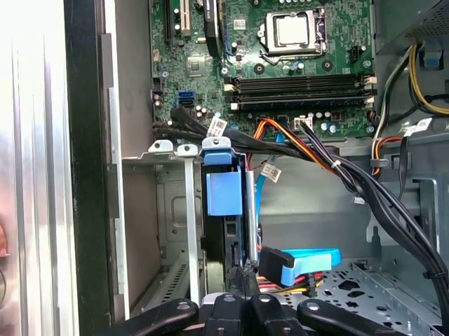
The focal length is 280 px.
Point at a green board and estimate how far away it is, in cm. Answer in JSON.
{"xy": [348, 26], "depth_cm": 30.4}
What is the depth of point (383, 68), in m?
0.31
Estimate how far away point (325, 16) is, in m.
0.30
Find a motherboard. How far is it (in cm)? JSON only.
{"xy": [242, 62], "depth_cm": 30.8}
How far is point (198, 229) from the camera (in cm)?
17.6
